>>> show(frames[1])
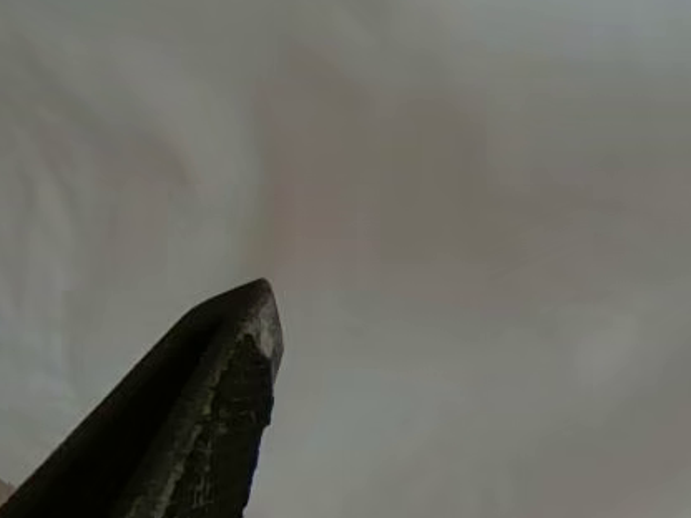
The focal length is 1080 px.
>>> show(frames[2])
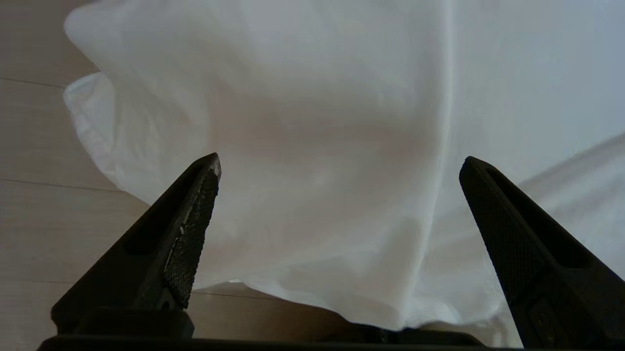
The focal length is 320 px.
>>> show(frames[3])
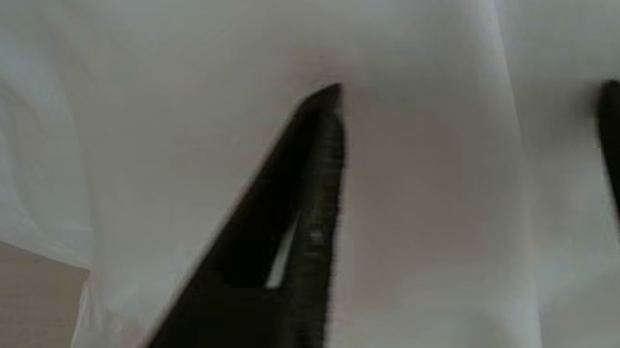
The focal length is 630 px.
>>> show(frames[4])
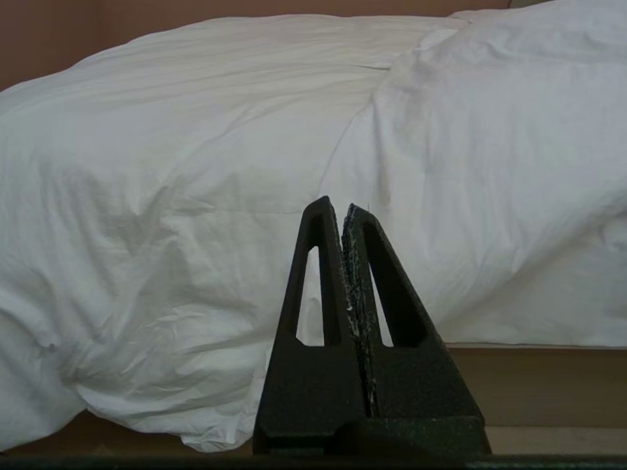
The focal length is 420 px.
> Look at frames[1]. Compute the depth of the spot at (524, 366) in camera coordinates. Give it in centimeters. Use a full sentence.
In camera coordinates, the spot at (524, 366) has a depth of 17.6 cm.
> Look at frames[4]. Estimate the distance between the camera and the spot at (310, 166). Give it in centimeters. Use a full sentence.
The spot at (310, 166) appears at a camera distance of 51.3 cm.
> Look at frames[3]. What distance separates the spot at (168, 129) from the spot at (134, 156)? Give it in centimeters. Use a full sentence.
The 3D distance between the spot at (168, 129) and the spot at (134, 156) comes to 2.2 cm.
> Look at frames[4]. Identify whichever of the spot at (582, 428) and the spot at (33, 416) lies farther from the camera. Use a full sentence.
Comparing the spot at (582, 428) with the spot at (33, 416), the object at greater depth is the spot at (582, 428).
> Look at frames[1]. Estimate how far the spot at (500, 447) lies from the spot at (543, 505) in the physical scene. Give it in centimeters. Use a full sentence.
The distance of the spot at (543, 505) from the spot at (500, 447) is about 1.5 cm.
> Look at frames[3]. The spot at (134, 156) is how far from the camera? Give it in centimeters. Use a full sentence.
From the lens, the spot at (134, 156) is about 18.0 cm away.
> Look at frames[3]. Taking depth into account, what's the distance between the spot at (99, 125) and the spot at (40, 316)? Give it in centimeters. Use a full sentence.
Measured in 3D, the distance from the spot at (99, 125) to the spot at (40, 316) is 64.2 cm.
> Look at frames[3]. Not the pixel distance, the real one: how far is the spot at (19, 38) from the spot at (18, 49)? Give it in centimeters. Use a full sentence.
The spot at (19, 38) and the spot at (18, 49) are 0.5 cm apart.
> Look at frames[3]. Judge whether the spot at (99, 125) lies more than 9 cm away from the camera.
yes
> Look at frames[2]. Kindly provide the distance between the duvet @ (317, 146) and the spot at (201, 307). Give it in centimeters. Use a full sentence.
The Euclidean distance from the duvet @ (317, 146) to the spot at (201, 307) measures 68.4 cm.
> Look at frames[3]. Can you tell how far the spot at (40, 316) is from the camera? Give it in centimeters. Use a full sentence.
The spot at (40, 316) lies at roughly 75.3 cm from the camera.
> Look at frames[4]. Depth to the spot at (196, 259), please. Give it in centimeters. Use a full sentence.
The spot at (196, 259) is at a depth of 51.4 cm.
